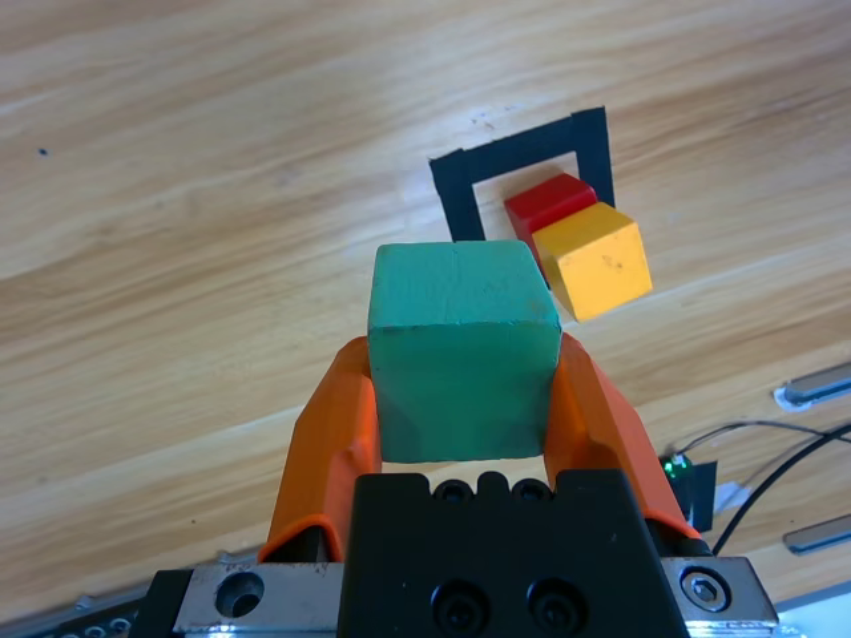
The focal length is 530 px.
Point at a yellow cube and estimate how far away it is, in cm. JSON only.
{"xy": [592, 251], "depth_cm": 24.2}
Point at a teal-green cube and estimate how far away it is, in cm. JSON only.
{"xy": [466, 328], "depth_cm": 10.7}
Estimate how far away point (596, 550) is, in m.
0.068
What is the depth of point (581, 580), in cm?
6.4
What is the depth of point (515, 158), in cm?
29.8
